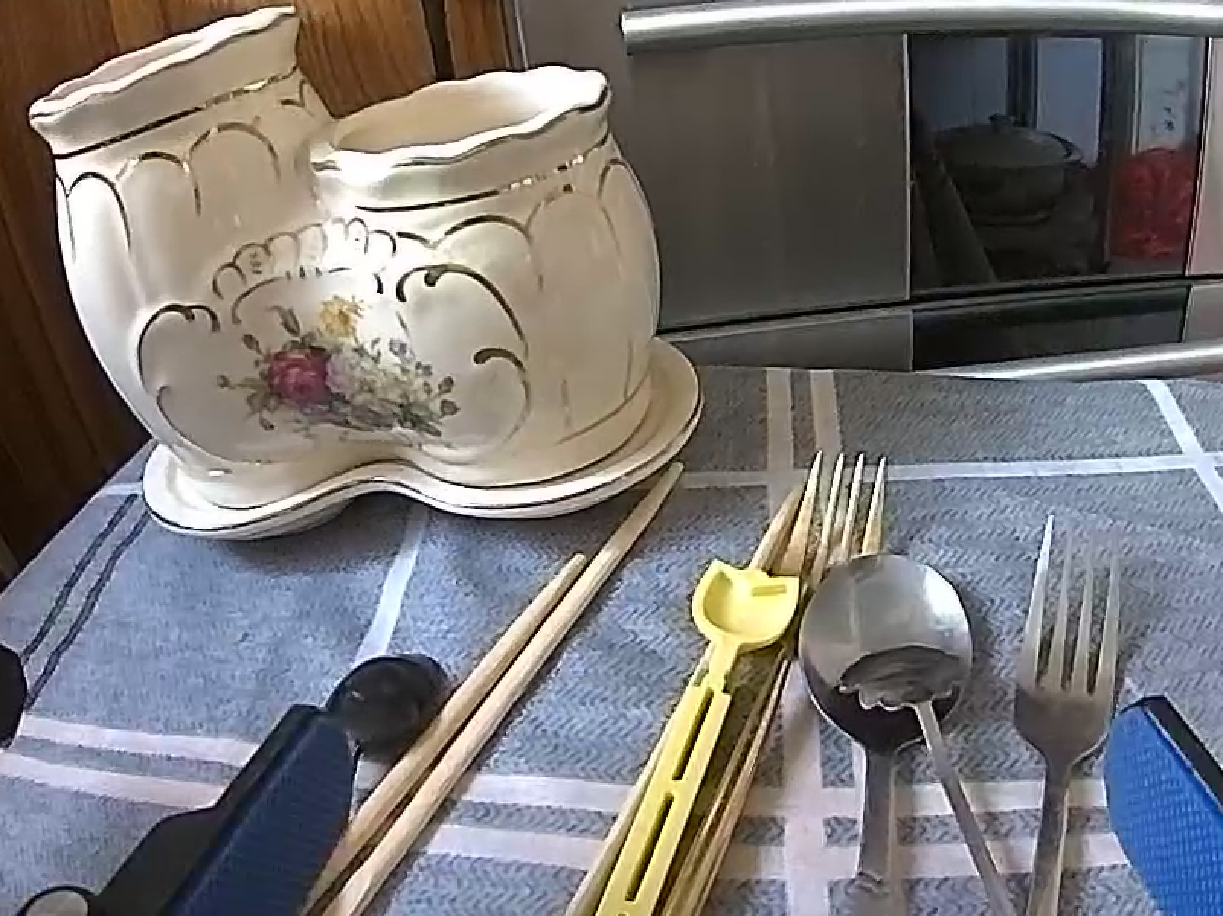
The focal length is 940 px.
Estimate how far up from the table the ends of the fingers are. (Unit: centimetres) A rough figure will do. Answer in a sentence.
The tool tip's height over the table is 6 cm.
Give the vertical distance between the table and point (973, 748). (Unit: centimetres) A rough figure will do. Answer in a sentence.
Point (973, 748) is 0 cm above the table.
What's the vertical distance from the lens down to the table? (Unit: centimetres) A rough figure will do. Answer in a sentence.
The camera is 17 cm above the table.
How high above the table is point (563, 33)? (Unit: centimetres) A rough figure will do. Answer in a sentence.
Relative to the table, the height of point (563, 33) is 10 cm.
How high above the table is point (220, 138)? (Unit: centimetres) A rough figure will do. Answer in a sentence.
Relative to the table, the height of point (220, 138) is 13 cm.
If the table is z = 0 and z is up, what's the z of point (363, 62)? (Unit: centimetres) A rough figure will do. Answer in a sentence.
Relative to the table, the height of point (363, 62) is 10 cm.
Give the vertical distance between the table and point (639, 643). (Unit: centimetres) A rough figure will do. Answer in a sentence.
Measured up from the table, point (639, 643) is at 0 cm.
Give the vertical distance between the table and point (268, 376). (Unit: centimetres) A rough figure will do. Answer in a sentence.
Relative to the table, the height of point (268, 376) is 6 cm.
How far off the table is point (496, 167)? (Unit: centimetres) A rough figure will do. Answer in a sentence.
Relative to the table, the height of point (496, 167) is 11 cm.
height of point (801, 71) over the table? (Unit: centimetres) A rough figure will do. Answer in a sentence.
Relative to the table, the height of point (801, 71) is 6 cm.
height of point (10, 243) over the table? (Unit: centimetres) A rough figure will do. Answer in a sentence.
Point (10, 243) is 6 cm above the table.
